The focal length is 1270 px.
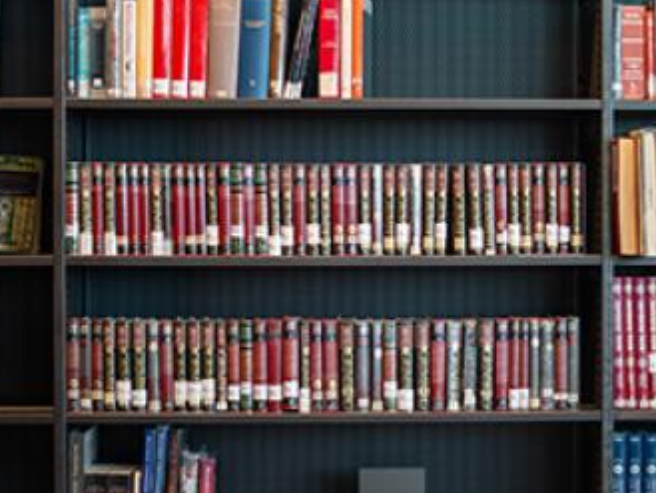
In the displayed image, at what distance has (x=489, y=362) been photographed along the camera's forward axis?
3.07m

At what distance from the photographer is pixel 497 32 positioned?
3309mm

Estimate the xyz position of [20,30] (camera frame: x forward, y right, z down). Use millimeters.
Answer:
(3387, -800, -564)

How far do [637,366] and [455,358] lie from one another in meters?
0.44

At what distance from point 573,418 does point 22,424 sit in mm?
1320

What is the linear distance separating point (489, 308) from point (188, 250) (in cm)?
81

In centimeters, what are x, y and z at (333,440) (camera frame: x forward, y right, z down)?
(334, 2, 51)

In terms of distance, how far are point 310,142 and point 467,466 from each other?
0.94 metres

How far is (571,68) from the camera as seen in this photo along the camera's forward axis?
10.8 feet

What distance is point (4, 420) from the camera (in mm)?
3094

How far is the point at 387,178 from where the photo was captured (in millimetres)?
3079

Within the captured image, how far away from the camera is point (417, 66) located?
10.9ft

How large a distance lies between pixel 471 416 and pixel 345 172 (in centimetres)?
66

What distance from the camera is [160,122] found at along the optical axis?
11.0 feet

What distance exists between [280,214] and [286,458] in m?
0.68

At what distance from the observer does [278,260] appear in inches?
120

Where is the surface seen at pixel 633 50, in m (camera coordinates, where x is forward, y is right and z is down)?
(3.04, 0.74, -0.48)

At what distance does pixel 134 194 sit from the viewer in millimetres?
3102
